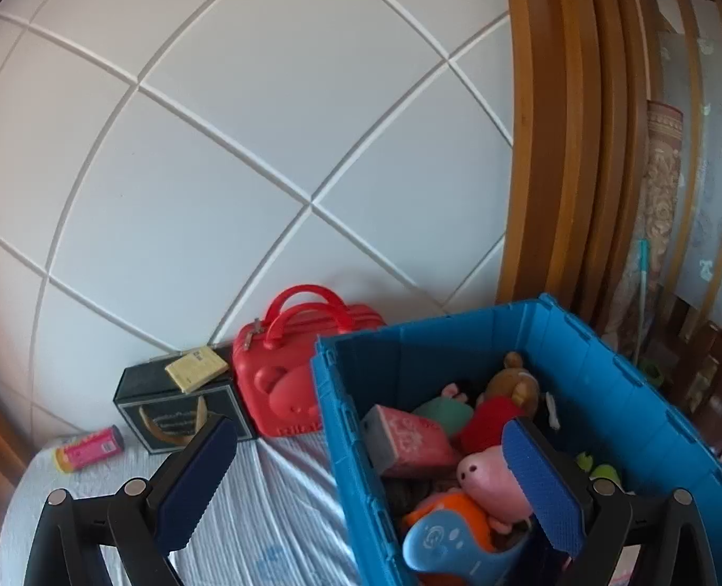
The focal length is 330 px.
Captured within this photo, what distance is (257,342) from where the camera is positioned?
1.824 ft

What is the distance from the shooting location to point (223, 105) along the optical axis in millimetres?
470

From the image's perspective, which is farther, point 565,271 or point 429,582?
point 565,271

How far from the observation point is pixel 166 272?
563 mm

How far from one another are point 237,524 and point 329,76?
842mm

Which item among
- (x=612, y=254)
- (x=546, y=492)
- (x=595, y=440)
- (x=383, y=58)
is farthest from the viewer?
(x=612, y=254)

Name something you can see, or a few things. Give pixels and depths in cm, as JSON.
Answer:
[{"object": "striped bedcover", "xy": [272, 532], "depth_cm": 44.4}, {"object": "black box", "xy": [182, 416], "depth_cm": 55.2}, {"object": "blue handled toy", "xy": [446, 543], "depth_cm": 17.8}, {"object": "pink pig plush", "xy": [488, 474], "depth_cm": 26.4}, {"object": "blue plastic crate", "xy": [614, 385], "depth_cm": 35.1}, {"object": "red toy case", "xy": [282, 379], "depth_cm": 54.6}]

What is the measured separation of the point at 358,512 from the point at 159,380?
0.52 meters

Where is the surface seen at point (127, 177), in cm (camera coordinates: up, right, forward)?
(22.5, -42.9, 45.8)

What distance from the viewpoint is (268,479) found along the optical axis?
0.55 m

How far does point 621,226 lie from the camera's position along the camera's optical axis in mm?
710

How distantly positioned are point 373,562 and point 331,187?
591 mm

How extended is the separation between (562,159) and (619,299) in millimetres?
579

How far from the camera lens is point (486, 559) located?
197 millimetres

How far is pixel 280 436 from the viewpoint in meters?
0.64

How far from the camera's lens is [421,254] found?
73.4cm

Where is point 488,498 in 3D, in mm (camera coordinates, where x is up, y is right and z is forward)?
(-202, 127, 258)

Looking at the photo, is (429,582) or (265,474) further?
(265,474)
